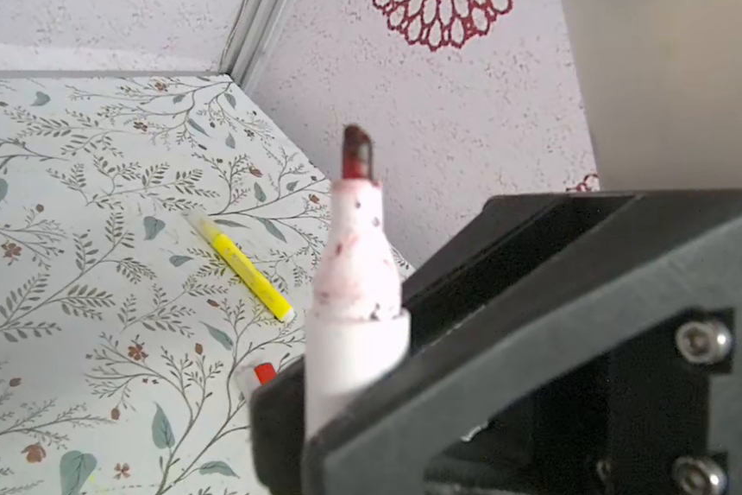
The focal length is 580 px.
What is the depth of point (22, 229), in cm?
43.5
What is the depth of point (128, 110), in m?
0.60
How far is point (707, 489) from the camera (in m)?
0.09
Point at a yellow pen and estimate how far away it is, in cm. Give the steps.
Position in the image: (206, 226)
Endpoints: (196, 216), (290, 318)
Apparent span = √((290 - 196)² + (318 - 216)²) = 139 px
Actual span ≈ 12.7 cm
Depth = focal length × actual span / apparent span = 580 × 12.7 / 139 = 53.0 cm
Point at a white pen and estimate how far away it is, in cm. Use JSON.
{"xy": [355, 320], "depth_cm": 8.2}
